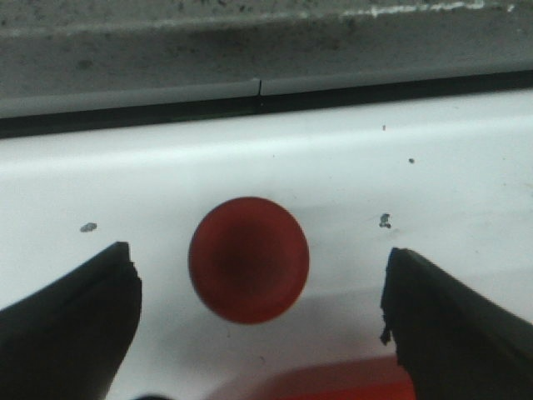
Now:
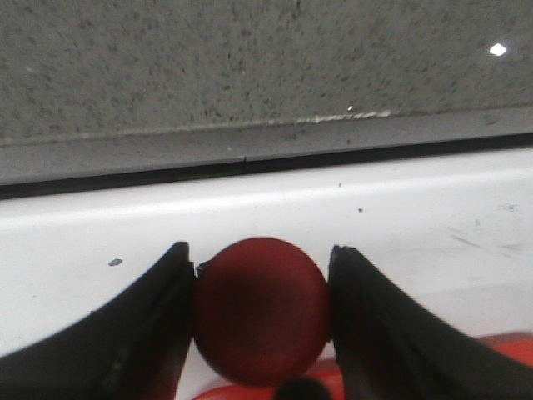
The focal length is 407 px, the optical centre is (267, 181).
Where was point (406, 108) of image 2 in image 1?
out of view
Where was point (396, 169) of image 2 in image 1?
[458, 108]
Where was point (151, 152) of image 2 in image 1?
[123, 68]
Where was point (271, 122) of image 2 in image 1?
[303, 14]
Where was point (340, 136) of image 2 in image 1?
[402, 45]
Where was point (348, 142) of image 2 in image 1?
[411, 57]
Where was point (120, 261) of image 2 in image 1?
[95, 226]
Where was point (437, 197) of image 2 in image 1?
[512, 144]
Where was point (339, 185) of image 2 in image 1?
[383, 128]
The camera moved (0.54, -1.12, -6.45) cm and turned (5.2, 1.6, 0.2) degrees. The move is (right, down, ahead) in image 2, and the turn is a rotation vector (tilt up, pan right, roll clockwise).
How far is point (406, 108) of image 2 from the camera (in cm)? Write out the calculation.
Same point in image 1: out of view, so can't triangulate
Estimated depth ≈ 20.2 cm
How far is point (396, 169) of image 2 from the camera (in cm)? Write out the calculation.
Same point in image 1: (458, 108)
Lens distortion: small
Corrected for the turn = (458, 108) rotated by (-5.2, -1.6, -0.2) degrees = (442, 146)
Parallax in x = 442 − 396 = 46 px
Pixels from centre = 442 − 267 = 175 px
Depth = (focal length × move right − pixels from centre × move ahead) ÷ parallax = (407 × 0.54 − 175 × (-6.45)) ÷ 46 = (219.78 − (-1128.75)) ÷ 46 = 1348.53 ÷ 46 = 29.3 cm
